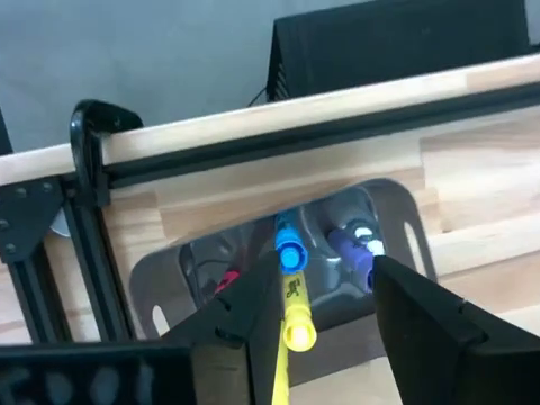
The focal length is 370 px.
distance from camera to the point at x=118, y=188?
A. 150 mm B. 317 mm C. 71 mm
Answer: B.
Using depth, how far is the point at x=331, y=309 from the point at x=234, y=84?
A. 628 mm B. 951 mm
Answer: B.
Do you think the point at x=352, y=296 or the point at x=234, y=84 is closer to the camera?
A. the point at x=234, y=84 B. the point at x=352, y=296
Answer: B.
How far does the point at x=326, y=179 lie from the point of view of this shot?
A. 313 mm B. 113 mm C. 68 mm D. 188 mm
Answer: A.
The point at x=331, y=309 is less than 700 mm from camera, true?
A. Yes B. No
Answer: A.
